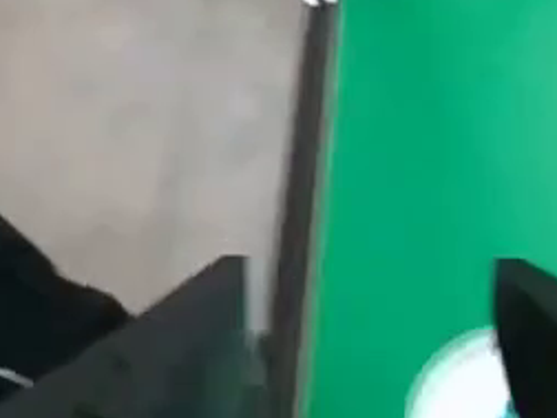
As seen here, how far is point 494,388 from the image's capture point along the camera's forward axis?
0.173 metres

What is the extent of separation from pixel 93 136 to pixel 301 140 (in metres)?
1.396

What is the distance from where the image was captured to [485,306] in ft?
1.067

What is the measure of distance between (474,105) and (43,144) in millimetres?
1554

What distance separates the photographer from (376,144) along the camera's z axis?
1.278 ft

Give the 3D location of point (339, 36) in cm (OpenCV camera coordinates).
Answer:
(3.8, -10.7, 43.7)

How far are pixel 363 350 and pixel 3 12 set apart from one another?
210.9 cm

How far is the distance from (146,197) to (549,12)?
125.1cm

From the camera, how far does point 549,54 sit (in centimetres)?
37.6

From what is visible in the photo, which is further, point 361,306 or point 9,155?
point 9,155

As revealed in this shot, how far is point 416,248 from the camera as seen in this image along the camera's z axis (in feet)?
1.152

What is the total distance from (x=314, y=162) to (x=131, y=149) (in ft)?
4.294

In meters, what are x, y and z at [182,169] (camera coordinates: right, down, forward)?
(-0.208, -0.088, 1.570)

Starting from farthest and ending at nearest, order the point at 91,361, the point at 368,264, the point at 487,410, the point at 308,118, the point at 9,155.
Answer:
the point at 9,155
the point at 308,118
the point at 368,264
the point at 487,410
the point at 91,361

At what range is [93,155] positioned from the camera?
5.533ft

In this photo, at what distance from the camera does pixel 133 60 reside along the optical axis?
181.6cm

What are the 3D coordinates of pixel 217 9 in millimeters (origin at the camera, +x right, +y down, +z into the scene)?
(-153, -507, 1803)

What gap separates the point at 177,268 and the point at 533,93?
1130 millimetres

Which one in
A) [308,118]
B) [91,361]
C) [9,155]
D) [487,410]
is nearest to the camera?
[91,361]

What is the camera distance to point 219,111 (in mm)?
1616

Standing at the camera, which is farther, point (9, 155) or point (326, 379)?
point (9, 155)

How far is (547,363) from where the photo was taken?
8.6cm
